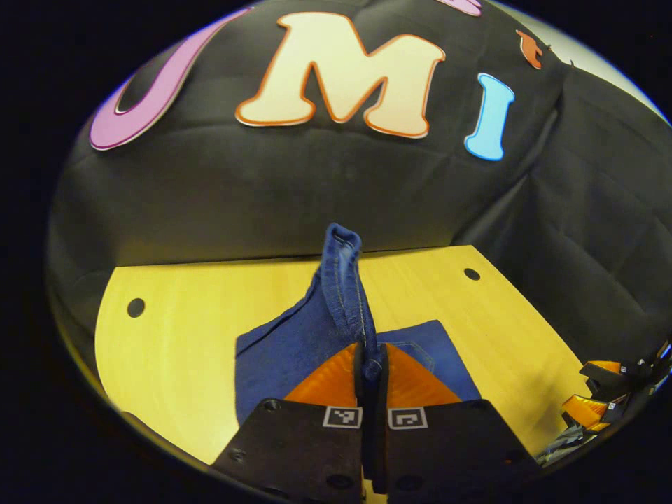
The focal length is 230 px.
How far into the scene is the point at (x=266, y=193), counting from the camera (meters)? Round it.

0.36 metres.

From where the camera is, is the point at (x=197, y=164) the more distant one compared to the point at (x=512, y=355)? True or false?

False.

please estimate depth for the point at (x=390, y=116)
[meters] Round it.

0.30 metres.

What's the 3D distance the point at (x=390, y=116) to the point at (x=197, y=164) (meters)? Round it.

0.32 metres.

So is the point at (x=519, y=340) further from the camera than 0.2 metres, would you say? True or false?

True.

